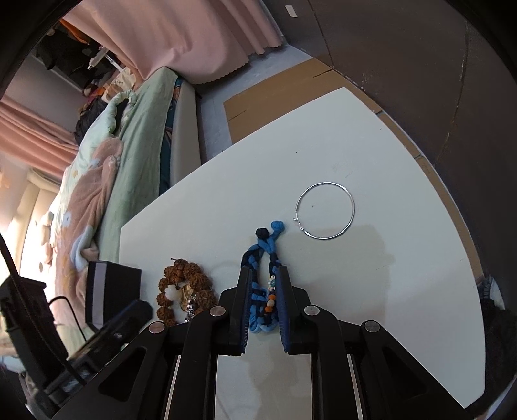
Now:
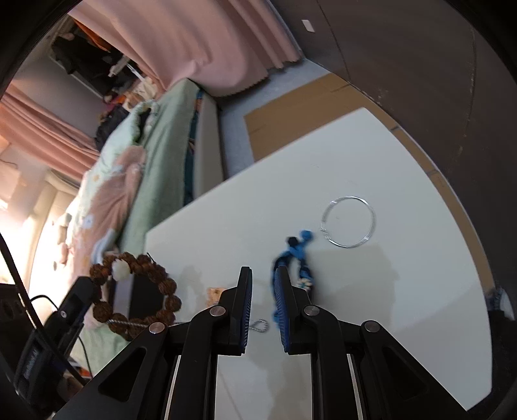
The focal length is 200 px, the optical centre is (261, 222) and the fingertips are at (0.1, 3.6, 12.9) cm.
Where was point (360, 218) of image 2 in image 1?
[338, 205]
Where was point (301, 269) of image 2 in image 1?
[272, 264]
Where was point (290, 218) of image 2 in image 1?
[262, 208]
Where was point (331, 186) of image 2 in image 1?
[306, 172]
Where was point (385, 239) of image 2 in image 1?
[367, 225]
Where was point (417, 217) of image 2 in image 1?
[403, 204]
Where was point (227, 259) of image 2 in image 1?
[199, 252]
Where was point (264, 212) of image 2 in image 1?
[235, 202]
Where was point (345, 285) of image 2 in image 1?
[320, 277]
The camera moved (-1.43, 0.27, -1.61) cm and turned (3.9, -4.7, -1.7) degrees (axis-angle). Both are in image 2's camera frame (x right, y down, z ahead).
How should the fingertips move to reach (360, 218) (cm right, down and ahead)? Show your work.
In image 1: (338, 205)
Lens distortion: small
With the camera's turn undone = (338, 205) rotated by (-3.9, 4.7, 1.7) degrees = (358, 221)
Shift in y = 221 - 218 = 3 px, too small to triangulate
Estimated depth ≈ 16.9 cm
Right of the camera ≈ 9.1 cm
Down from the camera ≈ -0.4 cm
Offset = (right, down, depth) - fingertips = (9.1, -0.4, 16.9) - (0.1, 3.6, 12.9) = (9.0, -4.0, 4.0) cm
Would closing now pinch that exact spot? no
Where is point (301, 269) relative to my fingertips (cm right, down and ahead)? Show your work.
In image 1: (272, 264)
Lens distortion: small
With the camera's turn undone = (272, 264) rotated by (-3.9, 4.7, 1.7) degrees = (287, 279)
Shift in x = 287 - 301 = -14 px
Pixels from centre = 287 - 261 = 26 px
Depth = (focal length × move right - pixels from centre × move ahead) / shift = (200 × (-1.43) - 26 × (-1.61)) / (-14) = (-286 - (-41.86)) / (-14) = -244.14 / (-14) = 17.4 cm
Right of the camera ≈ 3.6 cm
Down from the camera ≈ 4.2 cm
Offset = (right, down, depth) - fingertips = (3.6, 4.2, 17.4) - (0.1, 3.6, 12.9) = (3.5, 0.6, 4.5) cm
Would closing now pinch that exact spot? no
